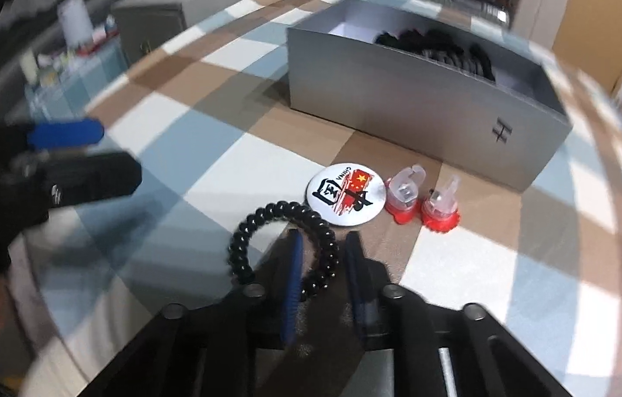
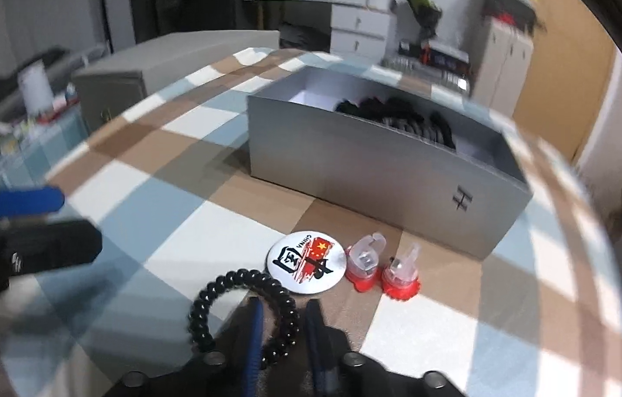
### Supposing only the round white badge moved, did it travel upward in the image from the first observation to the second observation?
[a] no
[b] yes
a

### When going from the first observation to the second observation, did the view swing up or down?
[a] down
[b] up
b

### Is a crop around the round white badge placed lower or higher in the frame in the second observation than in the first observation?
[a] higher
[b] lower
b

